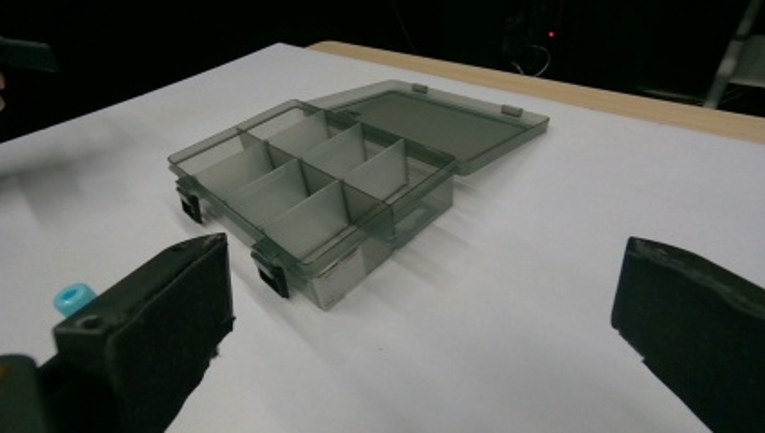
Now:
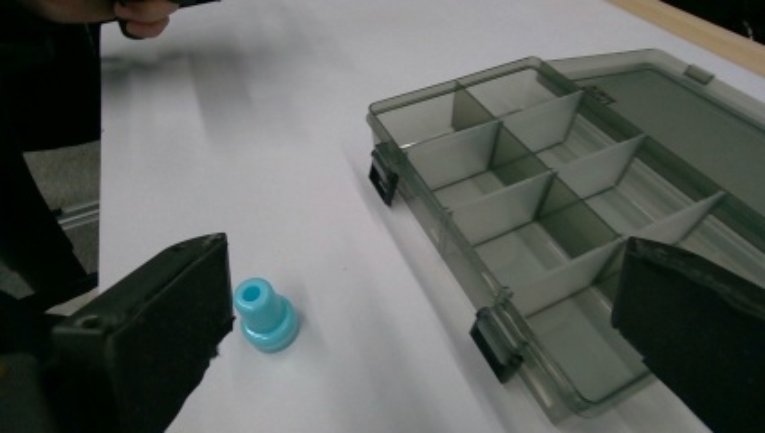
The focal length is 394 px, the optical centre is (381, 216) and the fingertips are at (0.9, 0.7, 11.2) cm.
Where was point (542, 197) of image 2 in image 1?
[303, 179]
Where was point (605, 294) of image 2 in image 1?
[358, 226]
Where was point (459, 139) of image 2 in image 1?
[239, 161]
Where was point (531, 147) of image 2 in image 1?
[291, 152]
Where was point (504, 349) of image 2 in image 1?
[267, 267]
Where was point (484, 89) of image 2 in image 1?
[261, 128]
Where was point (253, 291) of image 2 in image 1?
[71, 292]
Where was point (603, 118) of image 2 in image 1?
[345, 124]
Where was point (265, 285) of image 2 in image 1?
[82, 287]
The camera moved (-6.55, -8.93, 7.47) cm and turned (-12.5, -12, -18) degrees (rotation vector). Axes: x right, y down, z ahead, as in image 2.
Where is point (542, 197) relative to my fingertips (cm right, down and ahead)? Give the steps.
Same point in image 1: (303, 179)
Lens distortion: small
With the camera's turn undone = (303, 179) rotated by (12.5, 12, 18) degrees = (413, 81)
Shift in x = 413 - 542 = -129 px
Pixels from centre = 413 - 381 = 32 px
Depth = (focal length × move right - pixels from centre × move ahead) / shift = (394 × (-6.55) - 32 × 7.47) / (-129) = (-2580.7 - 239.04) / (-129) = -2819.74 / (-129) = 21.9 cm
Right of the camera = (x - centre x) × depth / focal length = (542 - 381) × 21.9 / 394 = 8.9 cm
Down from the camera = (y - centre y) × depth / focal length = (197 - 216) × 21.9 / 394 = -1.1 cm
Offset = (right, down, depth) - fingertips = (8.9, -1.1, 21.9) - (0.9, 0.7, 11.2) = (8.0, -1.8, 10.7) cm
Is that point where the fingertips would close? no
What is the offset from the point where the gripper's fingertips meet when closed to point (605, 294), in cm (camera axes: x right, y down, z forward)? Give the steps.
Same point in image 1: (358, 226)
Lens distortion: small
With the camera's turn undone = (358, 226) rotated by (12.5, 12, 18) degrees = (452, 145)
Shift in x = 452 - 605 = -153 px
Pixels from centre = 452 - 381 = 71 px
Depth = (focal length × move right - pixels from centre × move ahead) / shift = (394 × (-6.55) - 71 × 7.47) / (-153) = (-2580.7 - 530.37) / (-153) = -3111.07 / (-153) = 20.3 cm
Right of the camera = (x - centre x) × depth / focal length = (605 - 381) × 20.3 / 394 = 11.5 cm
Down from the camera = (y - centre y) × depth / focal length = (294 - 216) × 20.3 / 394 = 4.0 cm
Offset = (right, down, depth) - fingertips = (11.5, 4.0, 20.3) - (0.9, 0.7, 11.2) = (10.6, 3.3, 9.1) cm
Is that point where the fingertips would close? no
